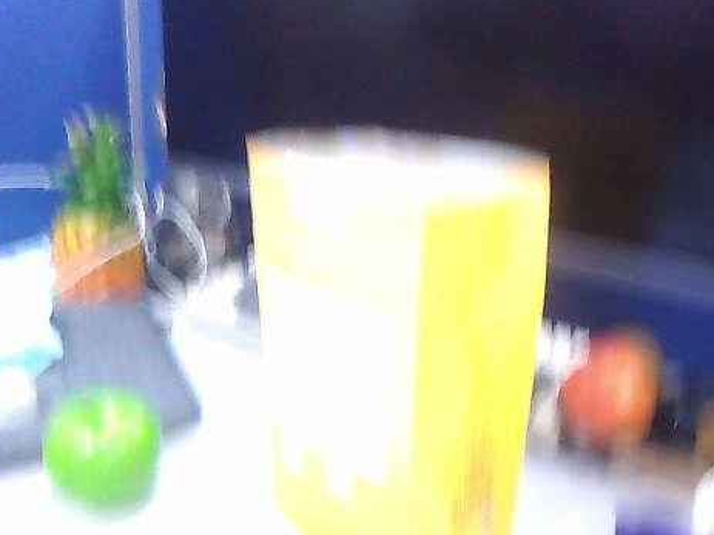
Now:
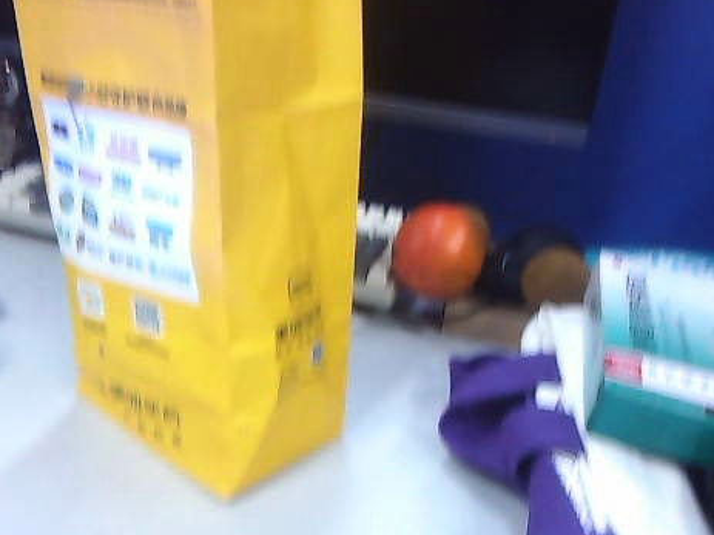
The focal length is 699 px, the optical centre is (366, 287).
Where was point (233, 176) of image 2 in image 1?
[426, 386]
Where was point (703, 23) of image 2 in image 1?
out of view
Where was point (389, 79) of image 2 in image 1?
[565, 228]
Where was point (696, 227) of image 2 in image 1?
out of view
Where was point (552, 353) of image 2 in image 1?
out of view
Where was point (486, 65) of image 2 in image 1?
[665, 223]
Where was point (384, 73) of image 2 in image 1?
[561, 222]
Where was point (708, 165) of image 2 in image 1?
out of view
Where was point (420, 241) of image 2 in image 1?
[589, 385]
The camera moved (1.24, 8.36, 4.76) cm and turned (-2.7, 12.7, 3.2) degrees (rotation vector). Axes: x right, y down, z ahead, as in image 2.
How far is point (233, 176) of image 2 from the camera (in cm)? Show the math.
In image 1: (426, 386)
Lens distortion: small
Corrected for the turn = (426, 386) rotated by (2.7, -12.7, -3.2) degrees = (275, 354)
Disparity in y = 354 - 176 = 178 px
Pixels from centre = 354 - 287 = 67 px
Depth = (focal length * move down - pixels from centre * move ahead) / disparity = (699 * 8.36 - 67 * 4.76) / 178 = (5843.64 - 318.92) / 178 = 5524.72 / 178 = 31.0 cm
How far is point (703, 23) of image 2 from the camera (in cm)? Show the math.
In image 1: out of view, so can't triangulate
Depth ~ 59.0 cm
